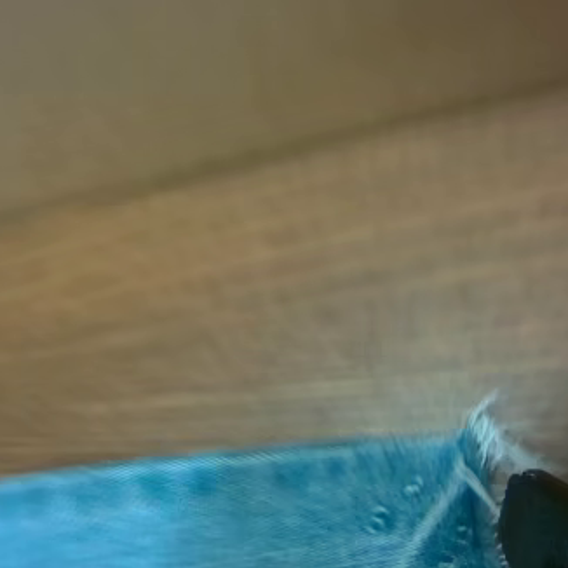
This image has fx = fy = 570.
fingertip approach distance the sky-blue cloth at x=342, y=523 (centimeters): 3.9
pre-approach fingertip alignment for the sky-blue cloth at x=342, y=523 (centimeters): right by 2.7, down by 4.6
